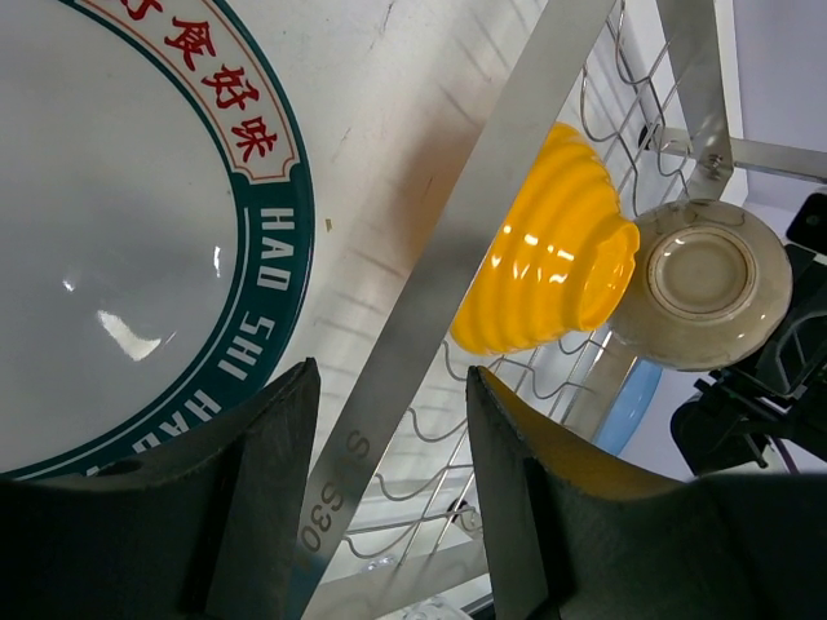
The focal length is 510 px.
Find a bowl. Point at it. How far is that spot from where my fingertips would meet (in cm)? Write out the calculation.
Where the fingertips would meet: pixel (391, 373), depth ~ 14.9 cm
Bowl: pixel (558, 265), depth ~ 21.7 cm
Forward = object depth - fingertip depth = 21.7 - 14.9 = 6.8 cm
Right of the fingertips ~ 6.9 cm
Down from the fingertips ~ -3.8 cm
Straight-line distance = sqrt(forward**2 + right**2 + down**2) = sqrt(6.8**2 + 6.9**2 + (-3.8)**2) = 10.4 cm
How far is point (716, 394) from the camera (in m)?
0.43
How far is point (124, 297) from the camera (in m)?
0.18
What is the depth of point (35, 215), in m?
0.15
